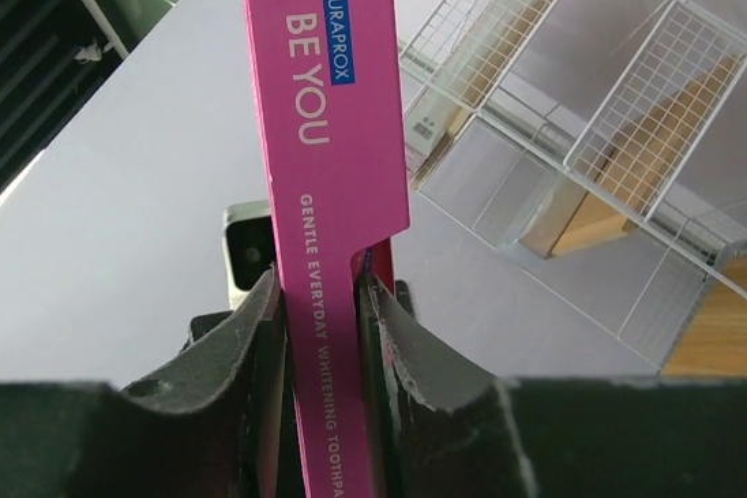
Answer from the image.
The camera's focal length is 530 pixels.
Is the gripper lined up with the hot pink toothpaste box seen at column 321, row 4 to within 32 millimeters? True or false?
false

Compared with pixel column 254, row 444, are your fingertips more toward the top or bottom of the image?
top

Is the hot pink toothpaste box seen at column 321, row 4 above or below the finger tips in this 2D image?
above

